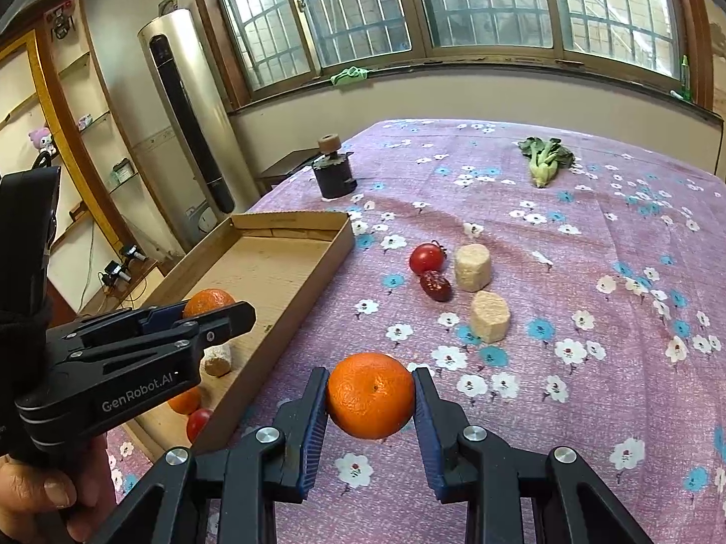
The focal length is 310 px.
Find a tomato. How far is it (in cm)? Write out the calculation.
Position in the image: (428, 255)
Opposite edges: (409, 261), (446, 253)
Span in the image = √((446 − 409)² + (261 − 253)²) = 38 px
True span ≈ 3.5 cm
Depth = focal length × true span / span in the image = 310 × 3.5 / 38 = 28.6 cm
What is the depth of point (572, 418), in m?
0.162
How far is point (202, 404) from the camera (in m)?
0.233
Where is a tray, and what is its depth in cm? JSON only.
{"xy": [274, 262], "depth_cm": 36.0}
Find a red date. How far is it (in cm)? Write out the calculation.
Position in the image: (434, 283)
Opposite edges: (423, 273), (449, 299)
Span in the image = √((449 − 423)² + (299 − 273)²) = 37 px
True span ≈ 3.2 cm
Depth = focal length × true span / span in the image = 310 × 3.2 / 37 = 26.8 cm
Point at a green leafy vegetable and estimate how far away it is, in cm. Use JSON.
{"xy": [548, 155], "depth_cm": 38.5}
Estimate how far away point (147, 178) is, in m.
1.493
